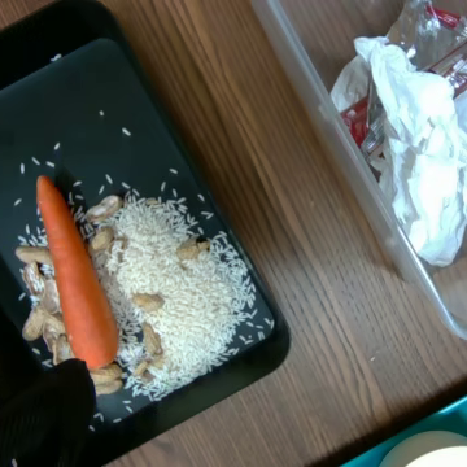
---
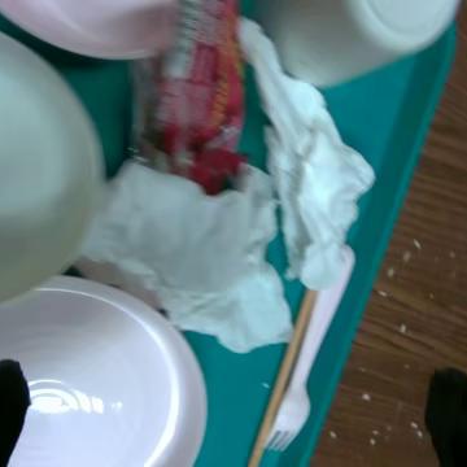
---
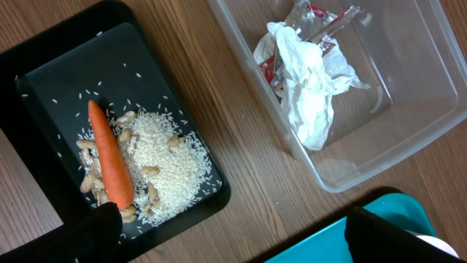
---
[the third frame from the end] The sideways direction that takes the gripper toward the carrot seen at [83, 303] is left.
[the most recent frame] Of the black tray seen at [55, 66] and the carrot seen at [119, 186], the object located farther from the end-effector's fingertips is the black tray.
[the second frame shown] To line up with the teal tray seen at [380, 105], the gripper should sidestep right.
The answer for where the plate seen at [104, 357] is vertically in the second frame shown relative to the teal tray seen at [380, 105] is down.
